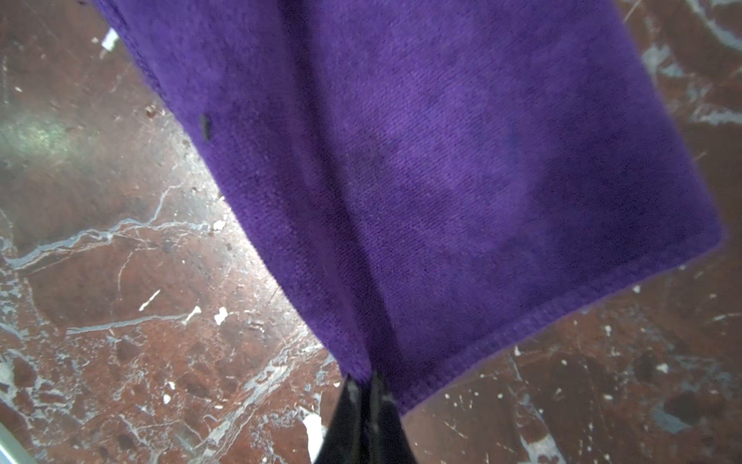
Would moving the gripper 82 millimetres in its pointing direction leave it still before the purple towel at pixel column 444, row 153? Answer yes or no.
No.
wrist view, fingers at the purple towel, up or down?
Up.
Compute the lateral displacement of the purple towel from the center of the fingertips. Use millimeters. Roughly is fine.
Right by 32 millimetres.
